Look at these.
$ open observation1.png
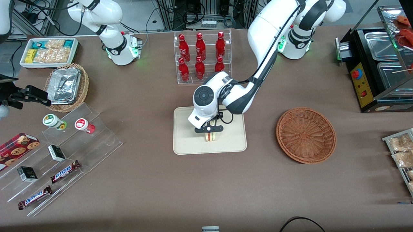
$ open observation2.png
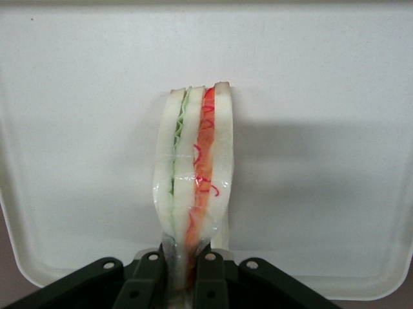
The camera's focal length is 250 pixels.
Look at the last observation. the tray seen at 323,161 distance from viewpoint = 214mm
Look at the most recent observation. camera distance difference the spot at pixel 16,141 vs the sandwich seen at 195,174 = 72mm
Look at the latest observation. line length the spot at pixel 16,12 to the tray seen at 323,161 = 272mm
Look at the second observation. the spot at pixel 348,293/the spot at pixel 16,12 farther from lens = The spot at pixel 348,293
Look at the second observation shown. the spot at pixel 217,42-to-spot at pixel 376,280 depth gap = 52mm
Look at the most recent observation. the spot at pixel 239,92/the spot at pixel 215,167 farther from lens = The spot at pixel 239,92
